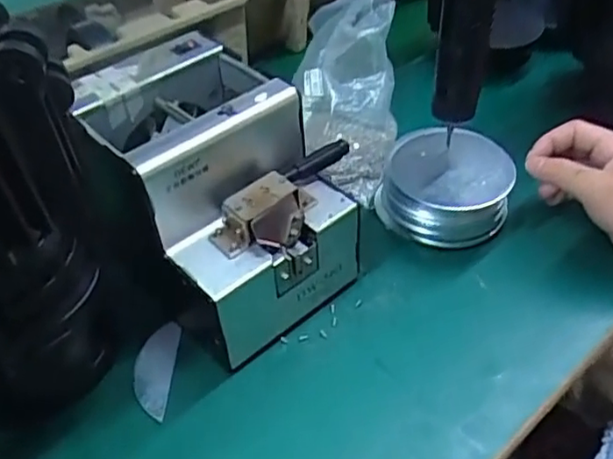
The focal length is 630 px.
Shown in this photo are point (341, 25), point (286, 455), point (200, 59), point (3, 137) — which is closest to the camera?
point (3, 137)

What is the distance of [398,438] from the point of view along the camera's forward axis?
40.4 centimetres

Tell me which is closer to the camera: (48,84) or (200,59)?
(48,84)

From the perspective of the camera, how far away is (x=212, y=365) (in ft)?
1.422

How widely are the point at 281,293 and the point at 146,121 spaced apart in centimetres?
15.9

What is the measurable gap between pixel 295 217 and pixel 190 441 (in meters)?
0.158

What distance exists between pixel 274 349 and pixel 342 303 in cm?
6.3

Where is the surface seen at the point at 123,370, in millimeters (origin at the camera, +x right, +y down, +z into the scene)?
(-126, 97, 430)

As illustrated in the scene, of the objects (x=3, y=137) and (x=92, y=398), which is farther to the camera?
(x=92, y=398)

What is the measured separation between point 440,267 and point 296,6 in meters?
0.346

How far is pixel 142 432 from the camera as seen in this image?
0.404 m

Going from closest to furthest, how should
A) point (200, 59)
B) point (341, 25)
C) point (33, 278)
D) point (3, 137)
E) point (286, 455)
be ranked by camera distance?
1. point (3, 137)
2. point (33, 278)
3. point (286, 455)
4. point (200, 59)
5. point (341, 25)

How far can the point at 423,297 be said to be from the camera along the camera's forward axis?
1.555ft

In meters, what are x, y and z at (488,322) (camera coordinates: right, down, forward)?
(0.133, 0.068, 0.459)

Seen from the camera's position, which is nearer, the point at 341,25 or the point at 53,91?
the point at 53,91

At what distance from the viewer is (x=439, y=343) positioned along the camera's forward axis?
17.70 inches

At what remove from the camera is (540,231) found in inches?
20.03

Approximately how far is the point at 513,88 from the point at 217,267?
447mm

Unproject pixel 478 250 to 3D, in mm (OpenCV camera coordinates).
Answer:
(136, 16, 499)

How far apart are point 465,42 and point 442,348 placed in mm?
213

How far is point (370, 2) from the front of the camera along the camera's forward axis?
0.578 m

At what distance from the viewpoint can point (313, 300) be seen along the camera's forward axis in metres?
0.454

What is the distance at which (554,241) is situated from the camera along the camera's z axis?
0.499m
